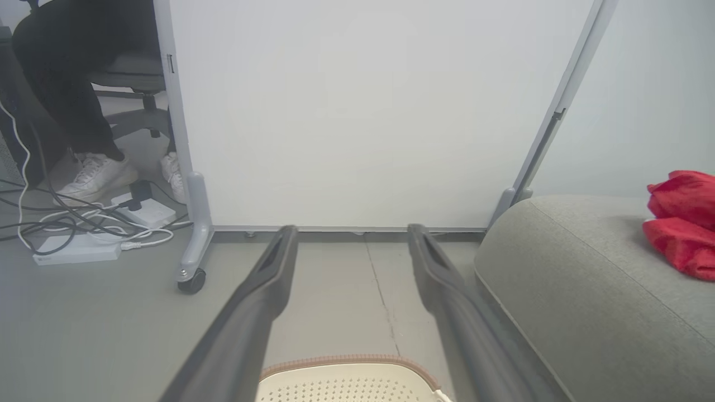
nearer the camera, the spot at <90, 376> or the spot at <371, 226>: the spot at <90, 376>
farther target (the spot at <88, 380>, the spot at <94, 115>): the spot at <94, 115>
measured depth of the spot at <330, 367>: 40.0 centimeters
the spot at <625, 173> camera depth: 98.4 centimeters
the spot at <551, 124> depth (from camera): 80.5 centimeters
